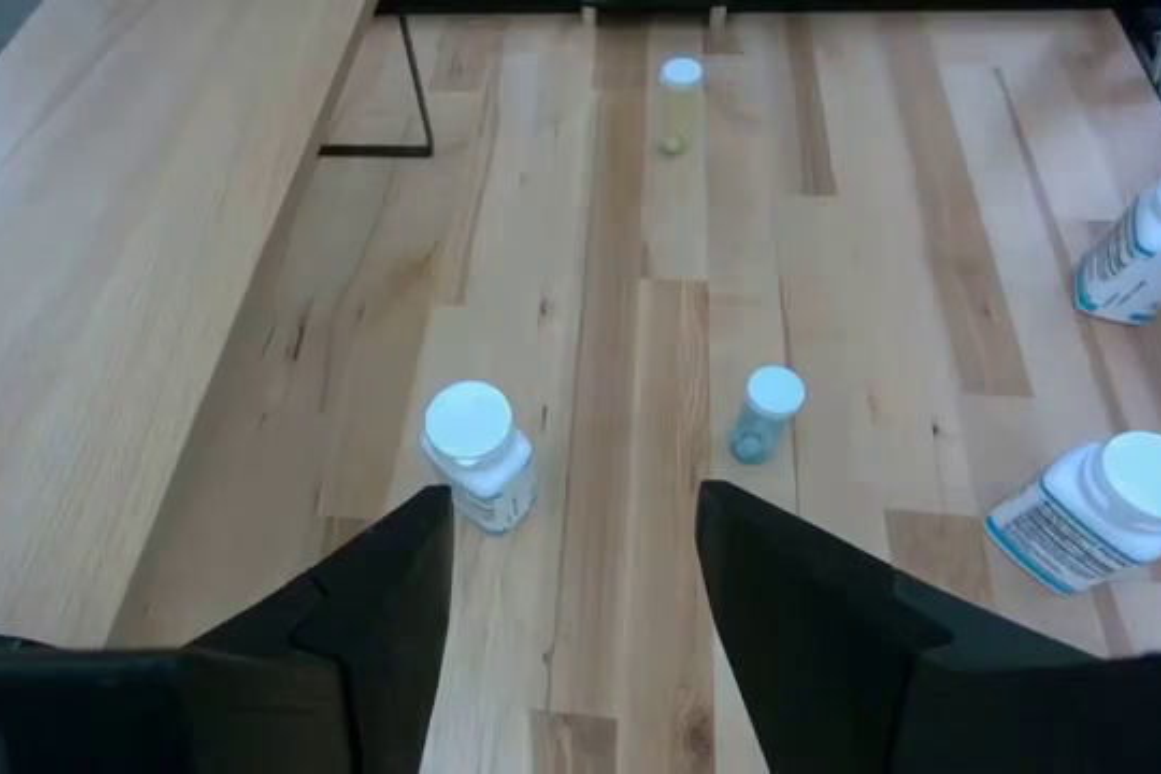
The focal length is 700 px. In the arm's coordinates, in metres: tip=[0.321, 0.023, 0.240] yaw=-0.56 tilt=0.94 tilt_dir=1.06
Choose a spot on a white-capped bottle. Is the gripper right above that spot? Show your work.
White-capped bottle: pixel (1136, 265)
Where the gripper would land: (571, 738)
Gap right in the image ≈ 0.314 m
Gap up in the image ≈ 0.217 m
Image right, in the arm's axes = (cos(yaw), sin(yaw)) = (cos(-0.56), sin(-0.56)) = (0.847, -0.531)
Image up, in the arm's axes = (-sin(yaw), cos(yaw)) = (0.531, 0.847)
Move = gap right · image right + gap up · image up = 0.314 · (0.847, -0.531) + 0.217 · (0.531, 0.847) = (0.381, 0.017) m
Goal = tip + move = (0.321, 0.023) + (0.381, 0.017) = (0.702, 0.040) m
Length of the move = √(0.381² + 0.017²) = 0.381 m
Lined up (within 0.02 m)? 0.381 ≥ 0.02, so no
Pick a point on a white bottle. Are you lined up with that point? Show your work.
White bottle: pixel (1097, 517)
Where the gripper would land: (571, 738)
Gap right in the image ≈ 0.221 m
Gap up in the image ≈ 0.070 m
Image right, in the arm's axes = (cos(yaw), sin(yaw)) = (cos(-0.56), sin(-0.56)) = (0.847, -0.531)
Image up, in the arm's axes = (-sin(yaw), cos(yaw)) = (0.531, 0.847)
Move = gap right · image right + gap up · image up = 0.221 · (0.847, -0.531) + 0.070 · (0.531, 0.847) = (0.224, -0.058) m
Goal = tip + move = (0.321, 0.023) + (0.224, -0.058) = (0.545, -0.035) m
Length of the move = √(0.224² + (-0.058)²) = 0.231 m
Lined up (within 0.02 m)? 0.231 ≥ 0.02, so no
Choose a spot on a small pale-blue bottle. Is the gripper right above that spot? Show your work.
Small pale-blue bottle: pixel (772, 400)
Where the gripper would land: (571, 738)
Gap right in the image ≈ 0.102 m
Gap up in the image ≈ 0.133 m
Image right, in the arm's axes = (cos(yaw), sin(yaw)) = (cos(-0.56), sin(-0.56)) = (0.847, -0.531)
Image up, in the arm's axes = (-sin(yaw), cos(yaw)) = (0.531, 0.847)
Move = gap right · image right + gap up · image up = 0.102 · (0.847, -0.531) + 0.133 · (0.531, 0.847) = (0.157, 0.058) m
Goal = tip + move = (0.321, 0.023) + (0.157, 0.058) = (0.478, 0.081) m
Length of the move = √(0.157² + 0.058²) = 0.167 m
Lined up (within 0.02 m)? 0.167 ≥ 0.02, so no
